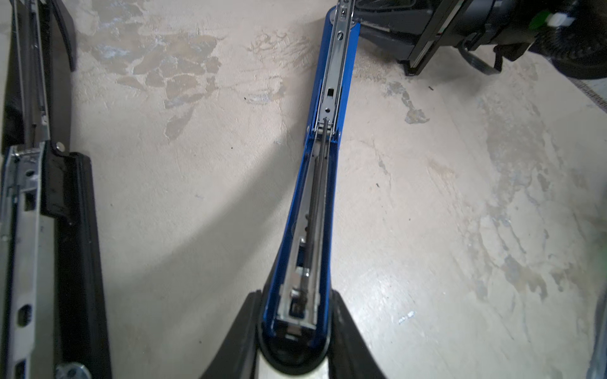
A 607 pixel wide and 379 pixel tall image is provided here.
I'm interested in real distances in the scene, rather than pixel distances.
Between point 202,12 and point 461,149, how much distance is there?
31.2 centimetres

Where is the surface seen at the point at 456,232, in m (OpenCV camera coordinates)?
(0.155, 0.043, 0.199)

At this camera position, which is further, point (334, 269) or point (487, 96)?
point (487, 96)

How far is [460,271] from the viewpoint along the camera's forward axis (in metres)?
0.19

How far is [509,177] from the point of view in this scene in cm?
23.6

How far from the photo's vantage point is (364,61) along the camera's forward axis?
0.820 feet

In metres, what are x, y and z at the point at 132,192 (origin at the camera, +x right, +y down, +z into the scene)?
(-0.115, 0.006, 0.154)

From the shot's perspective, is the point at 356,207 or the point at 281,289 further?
the point at 356,207

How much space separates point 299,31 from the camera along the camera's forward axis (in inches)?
9.62

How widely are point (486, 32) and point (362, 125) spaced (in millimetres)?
143

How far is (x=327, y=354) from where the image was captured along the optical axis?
69mm

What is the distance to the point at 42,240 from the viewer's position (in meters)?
0.11

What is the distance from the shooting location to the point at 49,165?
0.401 ft

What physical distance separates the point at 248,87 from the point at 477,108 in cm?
28.1

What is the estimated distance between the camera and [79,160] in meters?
0.14

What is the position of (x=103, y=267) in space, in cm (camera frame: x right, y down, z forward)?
(-12.0, 5.0, 13.6)

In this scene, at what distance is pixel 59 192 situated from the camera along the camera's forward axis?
0.12 metres

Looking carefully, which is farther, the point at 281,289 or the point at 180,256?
the point at 180,256

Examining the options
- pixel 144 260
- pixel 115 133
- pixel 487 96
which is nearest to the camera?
pixel 144 260

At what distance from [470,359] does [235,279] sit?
0.19 m

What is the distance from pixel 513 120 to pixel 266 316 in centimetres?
37.3

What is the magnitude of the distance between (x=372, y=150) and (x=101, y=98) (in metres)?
0.24

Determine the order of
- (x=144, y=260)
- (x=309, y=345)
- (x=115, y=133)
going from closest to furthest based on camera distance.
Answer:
1. (x=309, y=345)
2. (x=144, y=260)
3. (x=115, y=133)

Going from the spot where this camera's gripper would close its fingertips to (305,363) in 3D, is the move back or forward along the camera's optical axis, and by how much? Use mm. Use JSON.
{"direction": "back", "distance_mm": 30}

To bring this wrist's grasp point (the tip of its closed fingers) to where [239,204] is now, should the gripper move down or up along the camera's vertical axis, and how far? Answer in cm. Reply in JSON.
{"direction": "up", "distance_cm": 3.5}

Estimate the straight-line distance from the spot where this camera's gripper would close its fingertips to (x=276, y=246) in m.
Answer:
0.07

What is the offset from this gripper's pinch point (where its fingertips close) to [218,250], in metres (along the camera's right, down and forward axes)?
(-0.052, -0.005, 0.059)
